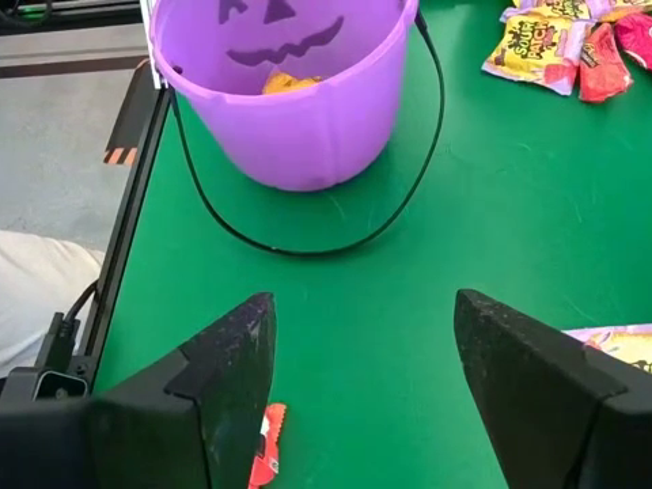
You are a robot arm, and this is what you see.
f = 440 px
Q: To aim at the yellow candy packet at column 649, row 345, where should the TCP go, across and up or down (inches)? Digits only. Positive means right and up.
A: [7.9, -4.1]
Q: How far forward along the tool axis does the yellow candy packet at column 649, row 345 sit relative to the gripper's fingertips (inches)? Digits only.
A: 5.6
